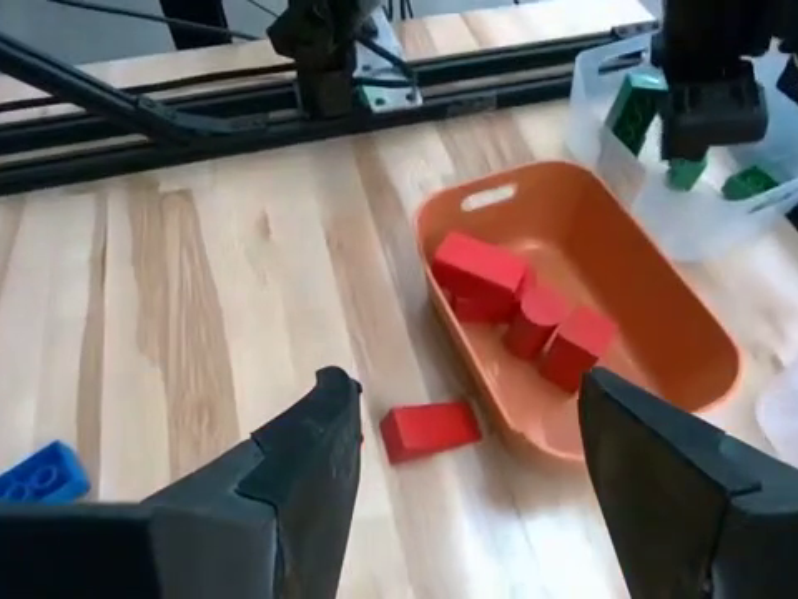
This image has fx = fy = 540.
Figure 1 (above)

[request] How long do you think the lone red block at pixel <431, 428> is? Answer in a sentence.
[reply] The actual length of the lone red block at pixel <431, 428> is close to 0.066 meters.
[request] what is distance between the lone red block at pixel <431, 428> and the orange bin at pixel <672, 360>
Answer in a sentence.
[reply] The distance of the lone red block at pixel <431, 428> from the orange bin at pixel <672, 360> is about 0.172 meters.
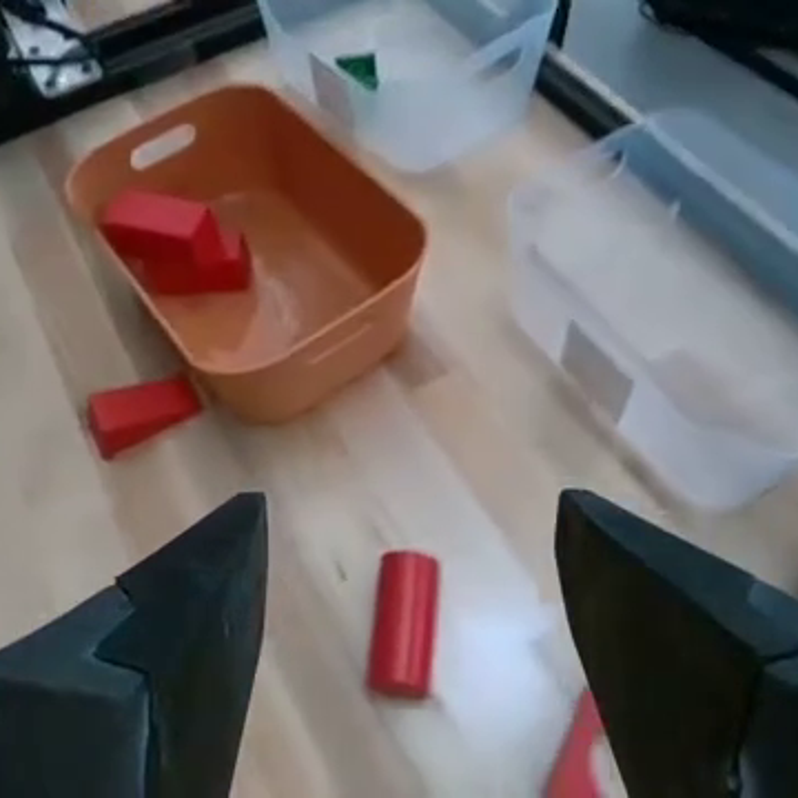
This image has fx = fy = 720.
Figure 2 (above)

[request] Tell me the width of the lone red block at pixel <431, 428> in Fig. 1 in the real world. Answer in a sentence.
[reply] Side to side, the width of the lone red block at pixel <431, 428> in Fig. 1 is about 0.032 meters.
